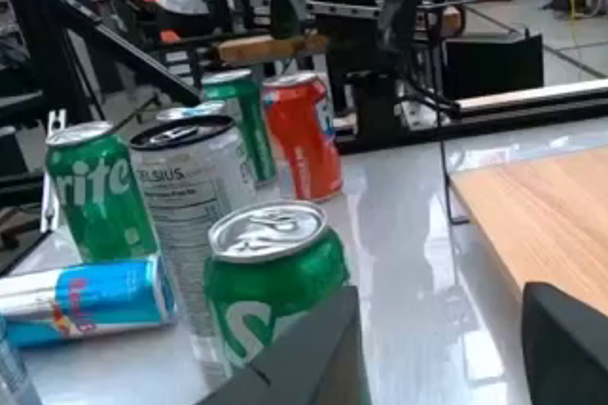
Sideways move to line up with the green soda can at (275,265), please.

Laterally, the green soda can at (275,265) lies away from the gripper tips by 55 millimeters to the left.

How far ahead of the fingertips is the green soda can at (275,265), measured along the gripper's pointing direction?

The approach-axis offset between the TCP and the green soda can at (275,265) is 124 millimeters.

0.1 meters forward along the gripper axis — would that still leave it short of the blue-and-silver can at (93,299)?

Yes.

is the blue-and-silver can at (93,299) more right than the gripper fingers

No.

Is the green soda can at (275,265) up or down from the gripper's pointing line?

To aim directly at the green soda can at (275,265), the end effector must shift, in its own frame, down.

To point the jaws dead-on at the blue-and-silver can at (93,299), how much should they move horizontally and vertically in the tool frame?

The sideways and vertical offset from the gripper's axis to the blue-and-silver can at (93,299) is 207 millimeters to the left and 139 millimeters down.

